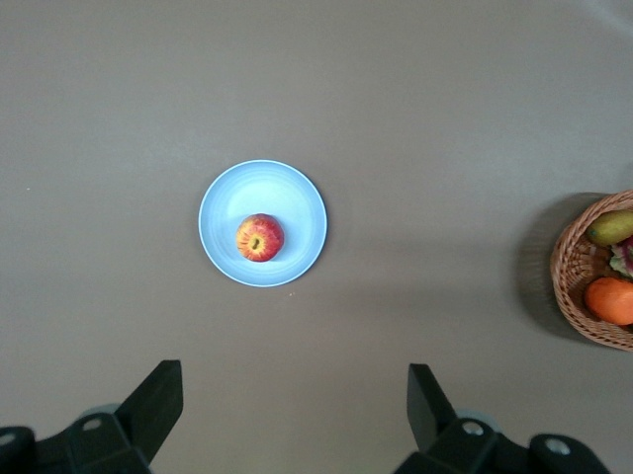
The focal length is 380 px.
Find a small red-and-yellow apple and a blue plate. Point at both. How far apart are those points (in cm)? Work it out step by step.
Small red-and-yellow apple: at (260, 232), depth ≈ 56.1 cm
Blue plate: at (267, 187), depth ≈ 60.8 cm
Offset across the image ≈ 7.3 cm
Depth offset = 60.8 − 56.1 = 4.7 cm
Distance = √(offset across the image² + depth offset²) = √(7.3² + 4.7²) = 8.7 cm
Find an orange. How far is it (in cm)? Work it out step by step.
Pixel: (607, 295)
Edge pixels: (608, 277), (608, 321)
Size in the image = 321 − 277 = 44 px
Actual size ≈ 6.6 cm
Depth = focal length × actual size / size in the image = 380 × 6.6 / 44 = 57.0 cm
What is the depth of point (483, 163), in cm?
61.5
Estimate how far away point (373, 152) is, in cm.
61.1
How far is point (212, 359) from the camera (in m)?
0.65
